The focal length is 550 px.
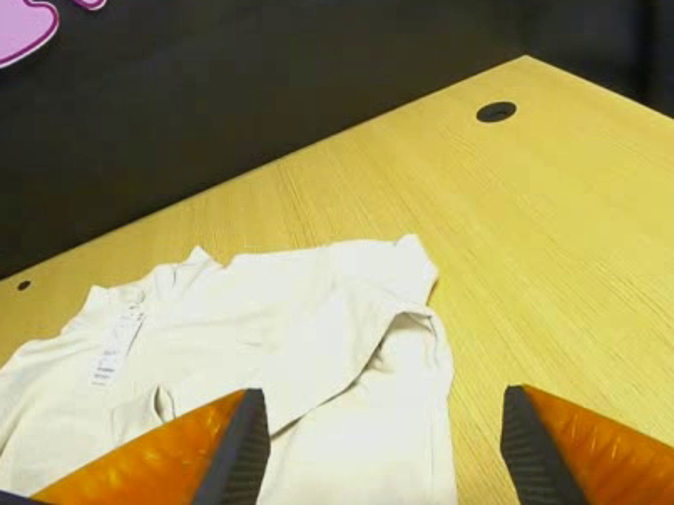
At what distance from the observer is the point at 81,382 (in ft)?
1.695

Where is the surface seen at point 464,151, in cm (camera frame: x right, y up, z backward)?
(15.3, 13.5, -61.9)

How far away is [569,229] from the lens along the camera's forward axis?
1.485ft

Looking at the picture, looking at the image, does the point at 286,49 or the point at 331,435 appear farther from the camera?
the point at 286,49

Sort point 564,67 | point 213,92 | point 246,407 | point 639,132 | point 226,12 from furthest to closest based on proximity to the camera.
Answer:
point 564,67 → point 213,92 → point 226,12 → point 639,132 → point 246,407

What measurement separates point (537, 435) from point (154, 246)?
0.649 m

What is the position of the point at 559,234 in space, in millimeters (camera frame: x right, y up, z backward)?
(199, 13, -454)

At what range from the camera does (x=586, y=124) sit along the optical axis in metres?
0.568

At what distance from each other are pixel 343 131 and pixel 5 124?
1.587 feet

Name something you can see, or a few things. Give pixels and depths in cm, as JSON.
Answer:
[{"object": "white garment", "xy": [305, 387], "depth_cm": 38.9}]

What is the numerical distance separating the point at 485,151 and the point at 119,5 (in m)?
0.478

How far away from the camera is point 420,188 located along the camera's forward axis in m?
0.595

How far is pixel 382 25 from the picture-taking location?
0.660 m

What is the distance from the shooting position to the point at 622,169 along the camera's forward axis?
0.484 metres

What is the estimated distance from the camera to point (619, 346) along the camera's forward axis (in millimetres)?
341

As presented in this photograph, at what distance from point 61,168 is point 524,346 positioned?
0.621 meters

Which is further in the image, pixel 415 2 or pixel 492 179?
pixel 415 2

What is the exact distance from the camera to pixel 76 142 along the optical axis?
0.640 meters
